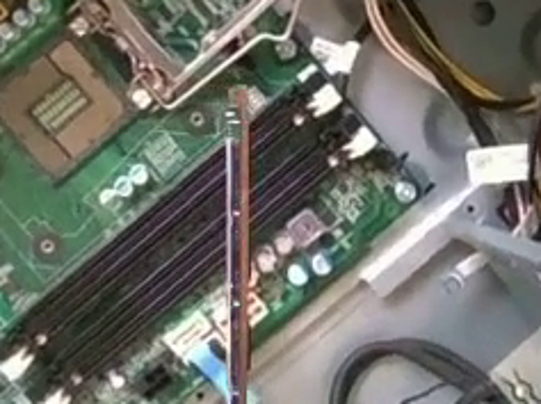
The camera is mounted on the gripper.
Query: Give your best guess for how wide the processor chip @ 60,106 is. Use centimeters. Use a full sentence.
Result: A gripper closing on the processor chip @ 60,106 needs an opening of about 3.9 cm.
